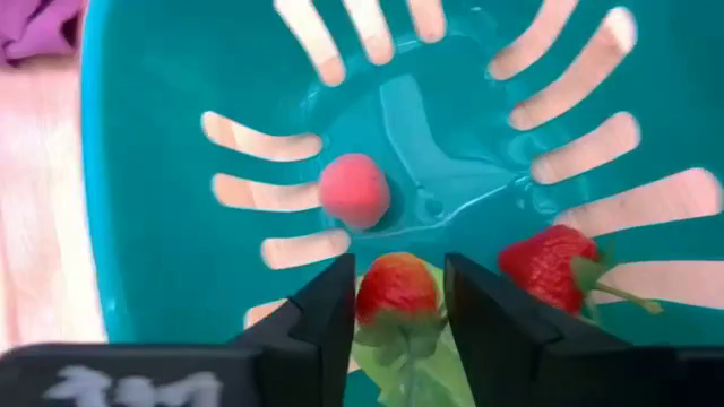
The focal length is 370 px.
> To blur out the small strawberry at (557, 265) for privacy, which half of the image should I blur, left or right? Return JSON.
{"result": "right"}
> A puck slides from the purple cloth at (39, 22) horizontally toward the right border of the image. Will it go over the image's central vertical line? Return JSON.
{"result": "yes"}
> Pushing the purple cloth at (39, 22) leftward: does that bring it nearer the image centre? Return JSON.
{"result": "no"}
